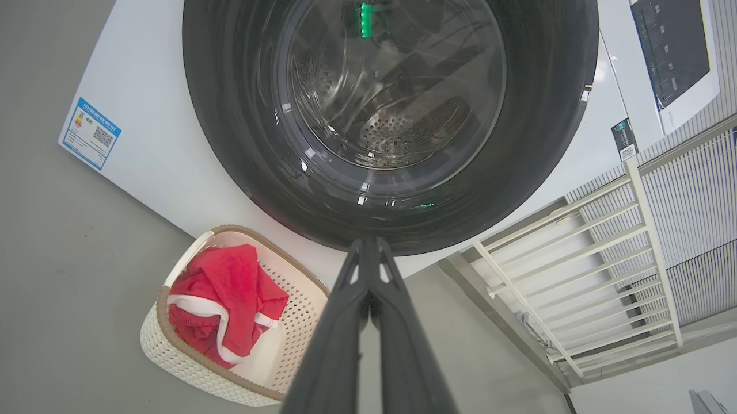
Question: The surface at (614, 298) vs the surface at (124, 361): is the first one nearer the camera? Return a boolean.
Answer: false

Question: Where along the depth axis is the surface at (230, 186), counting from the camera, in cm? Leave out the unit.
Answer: 46.5

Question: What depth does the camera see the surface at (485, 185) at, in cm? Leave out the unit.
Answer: 40.3

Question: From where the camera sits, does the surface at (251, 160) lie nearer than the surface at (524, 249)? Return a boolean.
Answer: true

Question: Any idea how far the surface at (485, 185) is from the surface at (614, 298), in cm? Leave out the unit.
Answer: 179.7

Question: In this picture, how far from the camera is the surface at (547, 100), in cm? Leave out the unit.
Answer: 33.6

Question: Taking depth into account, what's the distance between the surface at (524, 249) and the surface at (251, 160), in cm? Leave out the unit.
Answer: 149.7

